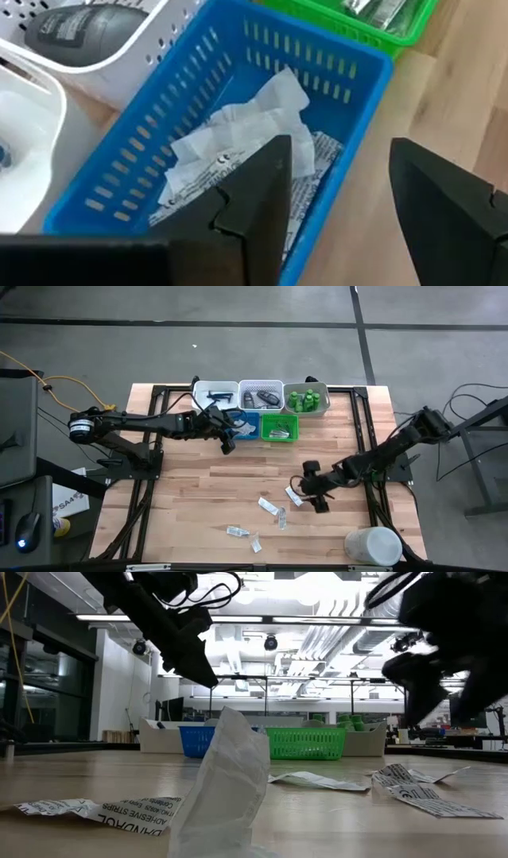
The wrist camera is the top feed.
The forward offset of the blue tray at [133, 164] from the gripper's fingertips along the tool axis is 8.9 cm.
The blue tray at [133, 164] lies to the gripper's left.
